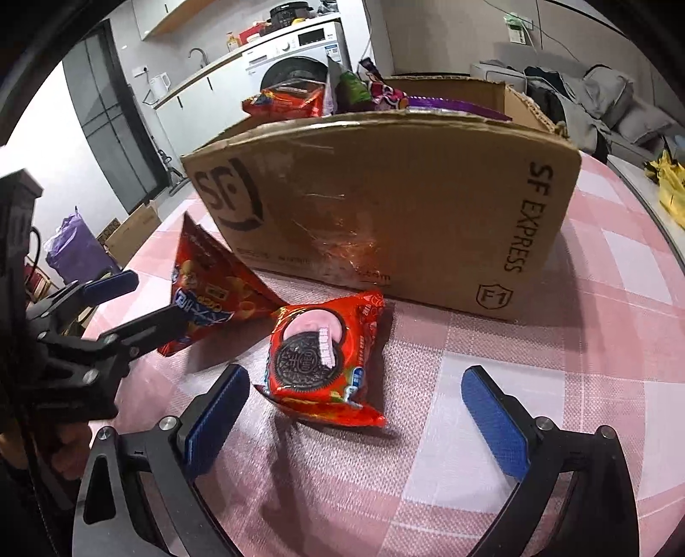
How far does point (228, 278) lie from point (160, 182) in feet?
10.794

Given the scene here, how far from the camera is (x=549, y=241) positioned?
85 mm

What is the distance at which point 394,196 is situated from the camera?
10.1 cm

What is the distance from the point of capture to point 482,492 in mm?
89

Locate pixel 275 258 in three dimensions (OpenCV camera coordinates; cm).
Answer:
(-5.5, -2.7, 17.8)

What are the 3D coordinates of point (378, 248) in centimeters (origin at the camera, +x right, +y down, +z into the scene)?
(1.2, -2.4, 13.2)

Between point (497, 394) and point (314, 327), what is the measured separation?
90mm

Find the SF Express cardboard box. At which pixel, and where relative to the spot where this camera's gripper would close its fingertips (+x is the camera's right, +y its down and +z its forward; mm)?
(385,206), offset (12, -75, -22)

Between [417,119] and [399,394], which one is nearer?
[417,119]

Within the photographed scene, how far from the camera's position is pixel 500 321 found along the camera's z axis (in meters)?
0.145

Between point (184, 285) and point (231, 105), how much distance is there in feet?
8.082

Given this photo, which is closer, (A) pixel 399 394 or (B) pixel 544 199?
(B) pixel 544 199

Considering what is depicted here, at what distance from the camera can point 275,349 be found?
0.129m

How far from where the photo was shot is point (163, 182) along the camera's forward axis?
2.265 meters

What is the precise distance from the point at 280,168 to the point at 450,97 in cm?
21.2

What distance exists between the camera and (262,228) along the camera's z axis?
0.154m

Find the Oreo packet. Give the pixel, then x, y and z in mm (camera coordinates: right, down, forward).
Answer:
(317, 364), at (-17, 31, 117)

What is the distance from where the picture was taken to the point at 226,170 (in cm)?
11.9

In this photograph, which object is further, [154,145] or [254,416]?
[154,145]
